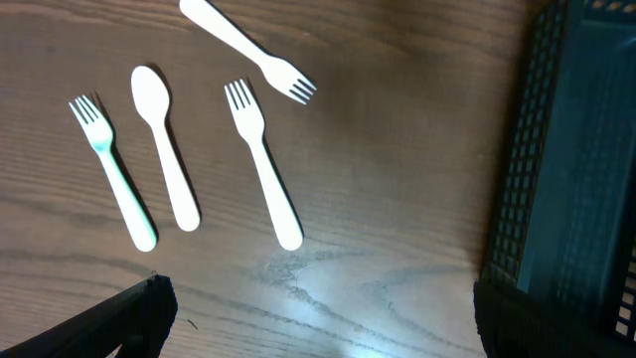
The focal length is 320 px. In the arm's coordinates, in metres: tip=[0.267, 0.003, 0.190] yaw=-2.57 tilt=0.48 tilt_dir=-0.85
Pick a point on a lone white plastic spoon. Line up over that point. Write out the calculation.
Lone white plastic spoon: at (164, 149)
Spot straight below the gripper: (335, 221)
Error right in the image ≈ -0.165 m
Error up in the image ≈ 0.066 m
Image right, in the arm's axes = (cos(yaw), sin(yaw)) = (cos(-2.57), sin(-2.57)) = (-0.841, -0.541)
Image up, in the arm's axes = (-sin(yaw), cos(yaw)) = (0.541, -0.841)
Move = error right × image right + error up × image up = -0.165 × (-0.841, -0.541) + 0.066 × (0.541, -0.841) = (0.174, 0.034) m
New position = tip + move = (0.267, 0.003) + (0.174, 0.034) = (0.441, 0.037) m
Length of the move = √(0.174² + 0.034²) = 0.177 m
Lined up before the move (within 0.02 m)? 0.177 ≥ 0.02, so no
